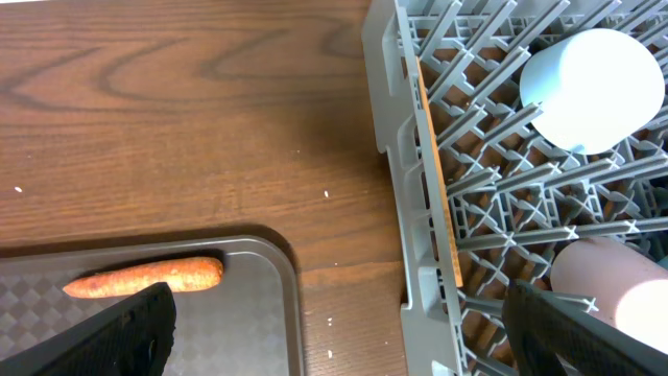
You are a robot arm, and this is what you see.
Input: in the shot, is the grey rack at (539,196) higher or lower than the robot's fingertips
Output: In the shot, the grey rack at (539,196) appears higher than the robot's fingertips.
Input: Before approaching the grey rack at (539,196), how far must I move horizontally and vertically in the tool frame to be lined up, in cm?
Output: It's 21.3 centimeters to the right and 8.3 centimeters down in the gripper's frame.
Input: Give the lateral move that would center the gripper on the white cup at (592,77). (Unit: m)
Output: I'd say 0.222 meters to the right.
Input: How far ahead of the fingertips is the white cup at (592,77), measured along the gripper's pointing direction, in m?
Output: About 0.230 meters.
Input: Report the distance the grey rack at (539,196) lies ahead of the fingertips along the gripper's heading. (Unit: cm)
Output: Estimated 24.1 centimeters.
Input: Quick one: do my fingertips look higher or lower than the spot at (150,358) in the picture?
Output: In the picture, the fingertips appear higher than the spot at (150,358).
